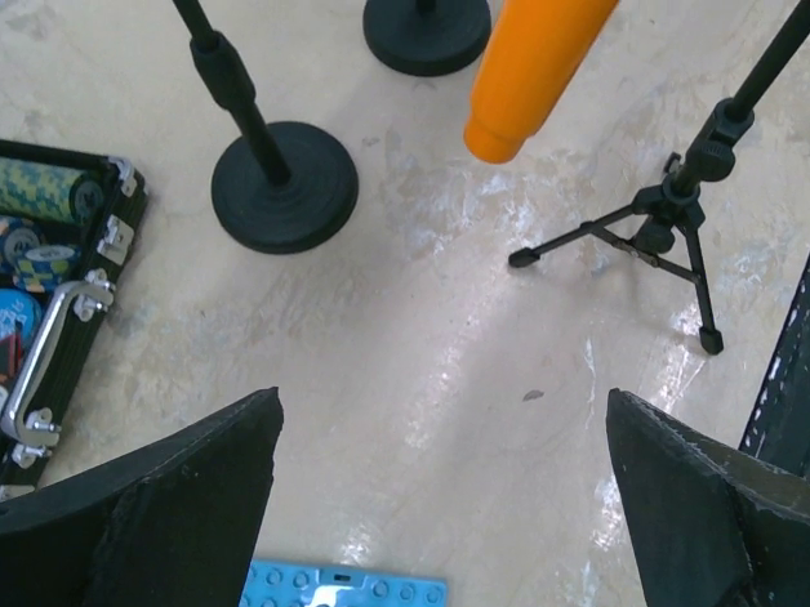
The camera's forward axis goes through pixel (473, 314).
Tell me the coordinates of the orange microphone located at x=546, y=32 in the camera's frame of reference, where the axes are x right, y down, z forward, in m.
(0.023, -0.087, 0.171)

